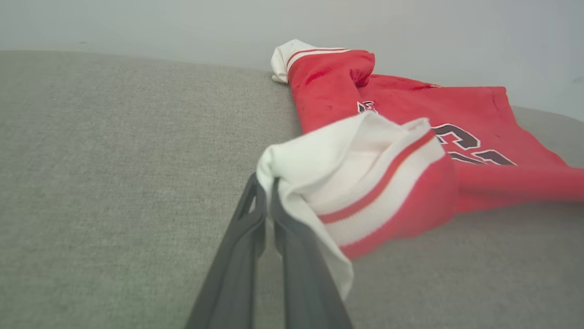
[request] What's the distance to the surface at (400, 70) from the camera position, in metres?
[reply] 0.528 m
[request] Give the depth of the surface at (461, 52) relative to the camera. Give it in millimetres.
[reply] 519 mm
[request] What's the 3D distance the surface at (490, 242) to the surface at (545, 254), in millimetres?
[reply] 54 mm
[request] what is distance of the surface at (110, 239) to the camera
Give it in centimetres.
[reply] 14.1 cm
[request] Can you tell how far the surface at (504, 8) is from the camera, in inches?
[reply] 18.2 in
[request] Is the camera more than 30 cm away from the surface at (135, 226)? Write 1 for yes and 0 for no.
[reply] 0
